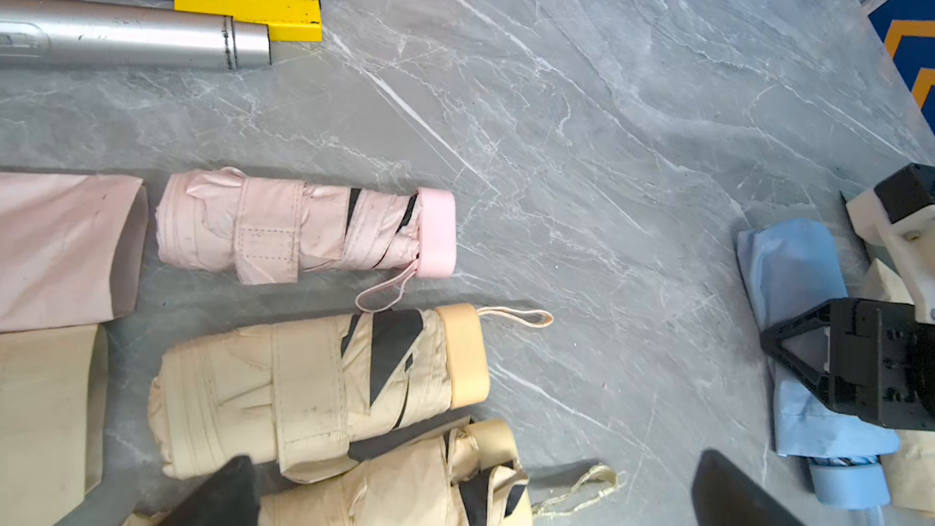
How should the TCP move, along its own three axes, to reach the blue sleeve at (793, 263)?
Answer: 24.6 cm right, then 9.2 cm down, then 23.4 cm forward
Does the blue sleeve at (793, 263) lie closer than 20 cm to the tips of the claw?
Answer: Nope
